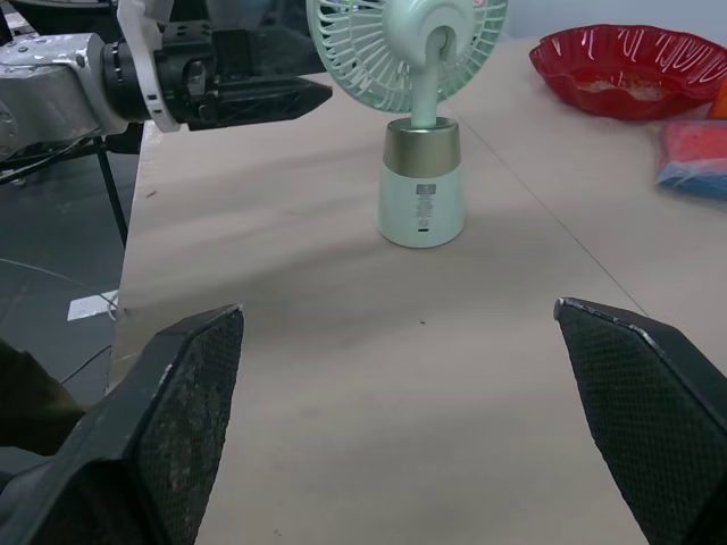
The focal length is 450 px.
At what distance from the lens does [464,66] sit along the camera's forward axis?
317mm

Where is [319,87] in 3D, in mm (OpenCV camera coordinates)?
(-29, -121, 290)

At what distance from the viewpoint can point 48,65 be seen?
0.262 metres

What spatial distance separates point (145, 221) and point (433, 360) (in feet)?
1.010

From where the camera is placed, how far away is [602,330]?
0.266 feet

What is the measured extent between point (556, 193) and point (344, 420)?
0.967 feet

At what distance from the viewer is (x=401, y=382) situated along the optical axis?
288 millimetres

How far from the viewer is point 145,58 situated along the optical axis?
10.33 inches

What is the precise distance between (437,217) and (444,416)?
0.160 metres

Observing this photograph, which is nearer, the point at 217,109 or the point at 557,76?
the point at 217,109

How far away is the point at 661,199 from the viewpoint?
406 mm

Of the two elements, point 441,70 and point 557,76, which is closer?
point 441,70

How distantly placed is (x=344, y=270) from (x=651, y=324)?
297mm

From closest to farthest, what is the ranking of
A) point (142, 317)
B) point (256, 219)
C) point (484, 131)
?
point (142, 317), point (256, 219), point (484, 131)

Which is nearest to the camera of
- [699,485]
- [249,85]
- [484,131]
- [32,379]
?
[699,485]

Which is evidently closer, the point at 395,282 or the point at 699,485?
the point at 699,485

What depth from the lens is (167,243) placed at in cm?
40.3

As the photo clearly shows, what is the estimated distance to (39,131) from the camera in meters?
0.270

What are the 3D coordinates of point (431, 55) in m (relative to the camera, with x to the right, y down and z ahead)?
(0.043, -0.142, 0.288)

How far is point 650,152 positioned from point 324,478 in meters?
0.457

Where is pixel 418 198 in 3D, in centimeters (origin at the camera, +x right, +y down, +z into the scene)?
(4.2, -5.9, 34.9)

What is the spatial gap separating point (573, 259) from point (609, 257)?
29 mm

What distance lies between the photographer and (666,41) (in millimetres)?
569
